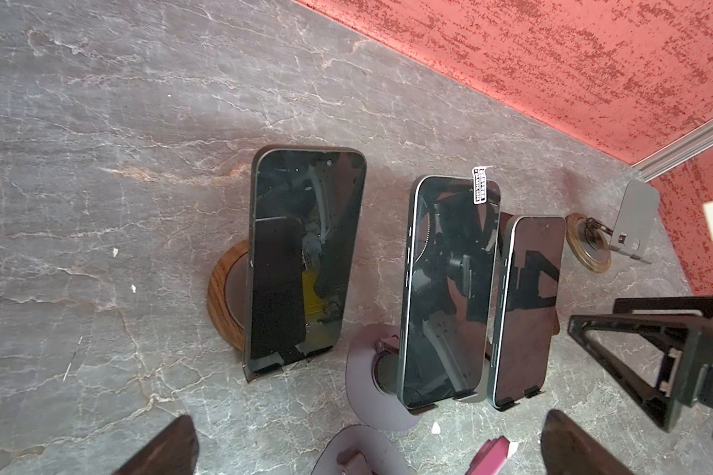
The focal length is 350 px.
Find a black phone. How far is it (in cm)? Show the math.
Pixel: (450, 256)
Edge pixels: (439, 400), (456, 177)
Size in pixels = √((456 - 439)² + (400 - 177)²) = 224 px
True size ≈ 14.4 cm
Depth = focal length · true size / size in pixels = 350 · 14.4 / 224 = 22.5 cm
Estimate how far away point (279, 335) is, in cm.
23.4
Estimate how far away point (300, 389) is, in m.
0.271
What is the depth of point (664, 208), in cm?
76.4
